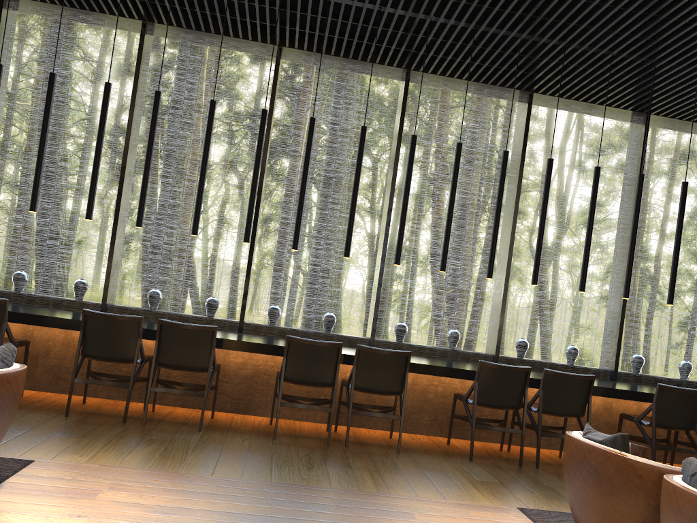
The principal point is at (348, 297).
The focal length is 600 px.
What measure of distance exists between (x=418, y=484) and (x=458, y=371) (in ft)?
5.34

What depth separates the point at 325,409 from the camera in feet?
16.0

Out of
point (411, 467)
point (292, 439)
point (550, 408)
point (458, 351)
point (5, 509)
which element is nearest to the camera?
point (5, 509)

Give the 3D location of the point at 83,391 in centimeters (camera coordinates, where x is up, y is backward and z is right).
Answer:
(-85, -541, -238)

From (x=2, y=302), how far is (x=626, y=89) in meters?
6.57

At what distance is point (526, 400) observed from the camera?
200 inches

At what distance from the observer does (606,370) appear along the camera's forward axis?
732 cm

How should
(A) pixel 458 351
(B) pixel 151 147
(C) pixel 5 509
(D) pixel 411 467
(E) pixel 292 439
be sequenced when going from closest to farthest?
1. (C) pixel 5 509
2. (D) pixel 411 467
3. (E) pixel 292 439
4. (B) pixel 151 147
5. (A) pixel 458 351

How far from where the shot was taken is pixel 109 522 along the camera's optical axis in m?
2.72

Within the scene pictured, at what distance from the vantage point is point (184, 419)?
5.05 meters

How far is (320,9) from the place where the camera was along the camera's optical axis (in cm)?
583

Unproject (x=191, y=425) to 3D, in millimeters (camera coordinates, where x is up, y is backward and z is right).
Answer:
(-1033, -4838, -1260)

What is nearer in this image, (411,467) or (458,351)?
(411,467)

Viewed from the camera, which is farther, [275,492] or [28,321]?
[28,321]

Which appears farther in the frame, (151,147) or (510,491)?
(151,147)

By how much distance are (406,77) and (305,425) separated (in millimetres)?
4139

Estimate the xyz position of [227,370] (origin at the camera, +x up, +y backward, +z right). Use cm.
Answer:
(-67, -556, -111)

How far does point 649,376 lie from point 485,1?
4.82m

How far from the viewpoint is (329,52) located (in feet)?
22.5

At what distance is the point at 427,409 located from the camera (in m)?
5.77

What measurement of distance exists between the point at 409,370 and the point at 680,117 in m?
4.91

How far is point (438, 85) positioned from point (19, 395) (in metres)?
5.75

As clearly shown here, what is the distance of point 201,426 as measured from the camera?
470 cm
